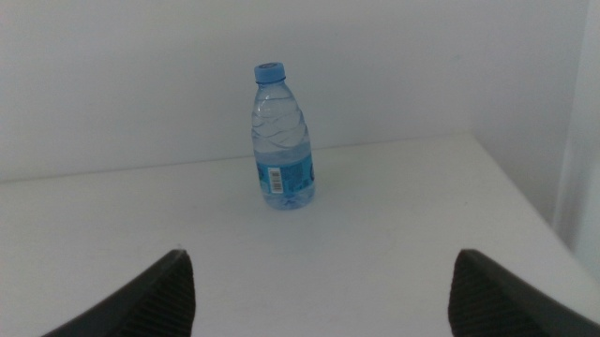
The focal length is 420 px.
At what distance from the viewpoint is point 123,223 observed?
1.683 feet

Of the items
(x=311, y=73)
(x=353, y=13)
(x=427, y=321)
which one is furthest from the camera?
(x=311, y=73)

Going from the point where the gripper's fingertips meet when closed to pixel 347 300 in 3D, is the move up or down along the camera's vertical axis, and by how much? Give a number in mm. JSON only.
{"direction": "down", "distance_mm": 79}

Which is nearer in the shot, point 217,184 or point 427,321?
point 427,321

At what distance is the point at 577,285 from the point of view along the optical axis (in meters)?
0.329

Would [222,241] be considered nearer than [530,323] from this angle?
No

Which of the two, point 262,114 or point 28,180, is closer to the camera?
point 262,114

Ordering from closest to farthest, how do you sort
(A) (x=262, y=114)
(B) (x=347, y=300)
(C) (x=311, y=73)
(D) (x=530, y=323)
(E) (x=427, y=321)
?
(D) (x=530, y=323), (E) (x=427, y=321), (B) (x=347, y=300), (A) (x=262, y=114), (C) (x=311, y=73)

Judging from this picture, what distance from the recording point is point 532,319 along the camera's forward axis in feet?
0.266

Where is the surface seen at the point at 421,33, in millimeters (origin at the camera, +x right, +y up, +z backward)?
(160, 178, -562)

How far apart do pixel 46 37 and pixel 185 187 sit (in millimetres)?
283

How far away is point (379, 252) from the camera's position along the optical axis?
0.406 meters

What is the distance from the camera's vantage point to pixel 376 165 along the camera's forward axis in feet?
1.882

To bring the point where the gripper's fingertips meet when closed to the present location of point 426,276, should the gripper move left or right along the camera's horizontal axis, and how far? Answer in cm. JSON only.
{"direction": "right", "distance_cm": 10.2}

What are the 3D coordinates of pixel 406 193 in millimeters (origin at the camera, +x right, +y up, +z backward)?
(125, -30, -498)

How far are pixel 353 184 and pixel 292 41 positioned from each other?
212 mm

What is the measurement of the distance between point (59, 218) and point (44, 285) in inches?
5.53

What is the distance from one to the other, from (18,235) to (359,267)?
40.9cm

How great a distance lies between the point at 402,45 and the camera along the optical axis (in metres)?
0.571

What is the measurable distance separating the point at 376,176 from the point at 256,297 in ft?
0.799

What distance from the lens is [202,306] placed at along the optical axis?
1.211 ft

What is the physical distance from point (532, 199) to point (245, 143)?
45.9 cm

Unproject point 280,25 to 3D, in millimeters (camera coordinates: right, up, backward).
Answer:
(-25, 190, -566)

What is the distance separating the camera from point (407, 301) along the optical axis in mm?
344

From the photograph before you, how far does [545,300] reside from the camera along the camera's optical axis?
0.288 feet

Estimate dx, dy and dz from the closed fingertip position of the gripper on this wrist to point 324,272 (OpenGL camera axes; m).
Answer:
(0.016, -0.064, -0.270)

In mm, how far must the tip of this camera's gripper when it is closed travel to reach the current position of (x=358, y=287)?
262
